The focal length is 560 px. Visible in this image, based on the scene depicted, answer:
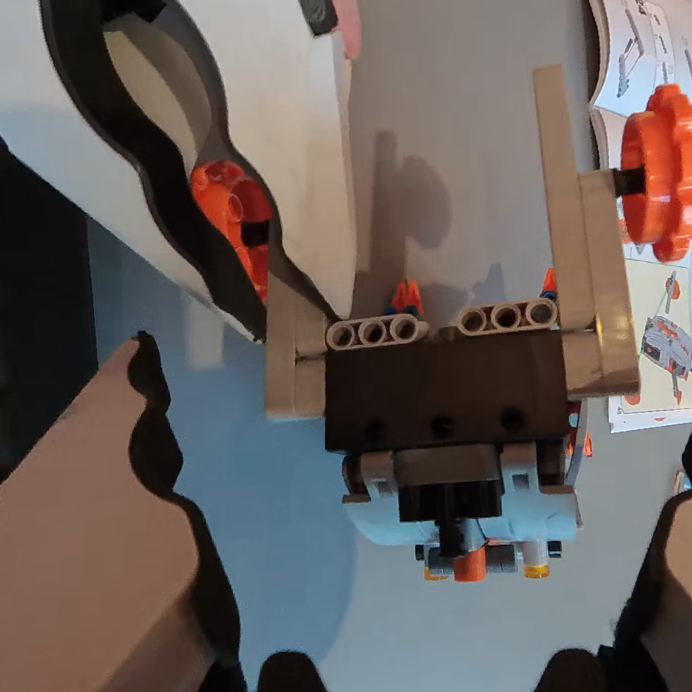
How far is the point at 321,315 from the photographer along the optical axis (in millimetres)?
143

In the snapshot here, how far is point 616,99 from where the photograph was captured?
30.2 cm

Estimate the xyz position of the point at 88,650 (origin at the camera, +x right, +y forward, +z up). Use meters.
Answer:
(-0.028, 0.067, -0.034)

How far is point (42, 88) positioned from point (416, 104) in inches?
7.11

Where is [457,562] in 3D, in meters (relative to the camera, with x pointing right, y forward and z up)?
(0.029, 0.137, -0.055)

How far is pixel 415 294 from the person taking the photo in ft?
0.756

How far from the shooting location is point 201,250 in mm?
133

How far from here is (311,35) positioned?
0.100 metres

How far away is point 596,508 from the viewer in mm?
279

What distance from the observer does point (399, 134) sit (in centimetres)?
25.2

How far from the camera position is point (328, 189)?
4.62 inches

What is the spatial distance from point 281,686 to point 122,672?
1.8 centimetres

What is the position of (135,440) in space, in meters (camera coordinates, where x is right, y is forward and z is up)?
(-0.033, 0.098, -0.015)

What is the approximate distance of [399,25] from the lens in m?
0.257
